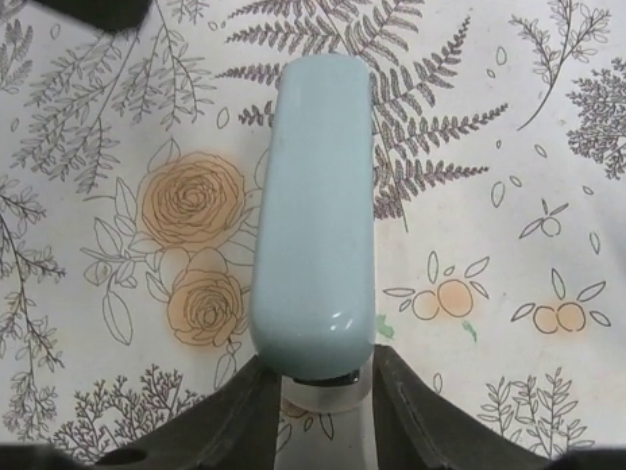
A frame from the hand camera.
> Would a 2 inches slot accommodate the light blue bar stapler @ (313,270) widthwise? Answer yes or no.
Yes
